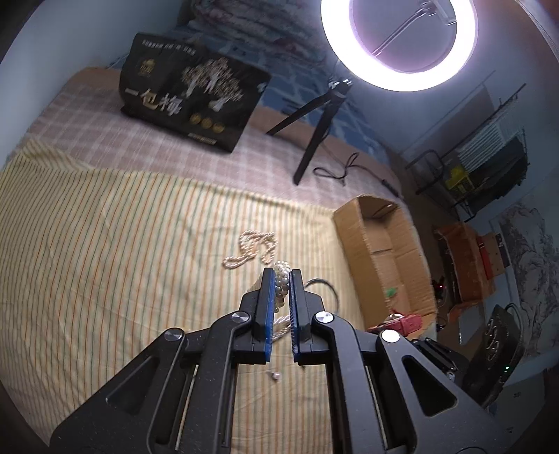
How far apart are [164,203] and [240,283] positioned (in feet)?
0.445

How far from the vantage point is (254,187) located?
1.071 ft

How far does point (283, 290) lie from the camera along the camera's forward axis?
12.8 cm

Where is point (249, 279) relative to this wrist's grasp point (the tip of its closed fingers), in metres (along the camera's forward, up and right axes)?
(0.123, -0.036, -0.036)

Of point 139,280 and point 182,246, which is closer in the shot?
point 139,280

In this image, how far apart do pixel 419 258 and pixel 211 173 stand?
418 mm

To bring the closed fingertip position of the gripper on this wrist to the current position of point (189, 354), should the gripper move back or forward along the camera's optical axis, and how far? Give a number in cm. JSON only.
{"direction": "back", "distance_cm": 7.1}

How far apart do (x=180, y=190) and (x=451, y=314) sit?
1.822 m

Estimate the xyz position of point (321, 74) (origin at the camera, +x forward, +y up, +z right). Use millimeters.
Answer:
(970, 802, 227)

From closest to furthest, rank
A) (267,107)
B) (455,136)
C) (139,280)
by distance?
1. (139,280)
2. (267,107)
3. (455,136)

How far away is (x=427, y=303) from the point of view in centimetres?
34.0

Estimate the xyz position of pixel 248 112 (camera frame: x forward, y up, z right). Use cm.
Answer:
(28.0, 15.5, -4.6)

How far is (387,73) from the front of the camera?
24.2 centimetres

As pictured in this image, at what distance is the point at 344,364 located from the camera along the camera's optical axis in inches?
2.04

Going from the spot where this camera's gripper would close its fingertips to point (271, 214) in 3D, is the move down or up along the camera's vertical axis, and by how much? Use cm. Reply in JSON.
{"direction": "up", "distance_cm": 4.3}

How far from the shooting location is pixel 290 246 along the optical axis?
30.5cm

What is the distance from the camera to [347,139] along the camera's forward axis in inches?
24.80

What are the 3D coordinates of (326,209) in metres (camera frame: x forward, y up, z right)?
(0.378, 0.020, 0.082)

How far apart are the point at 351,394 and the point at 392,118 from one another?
6.857 ft

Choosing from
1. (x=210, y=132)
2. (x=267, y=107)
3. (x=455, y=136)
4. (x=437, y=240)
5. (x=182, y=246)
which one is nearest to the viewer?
(x=182, y=246)

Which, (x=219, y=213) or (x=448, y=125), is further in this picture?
(x=448, y=125)

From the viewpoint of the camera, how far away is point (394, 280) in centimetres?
38.3

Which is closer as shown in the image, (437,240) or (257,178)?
(257,178)

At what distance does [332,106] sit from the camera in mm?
304

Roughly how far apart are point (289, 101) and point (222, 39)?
0.491m

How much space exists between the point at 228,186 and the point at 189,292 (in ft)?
0.520

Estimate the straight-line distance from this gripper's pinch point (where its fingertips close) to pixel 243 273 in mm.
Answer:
133
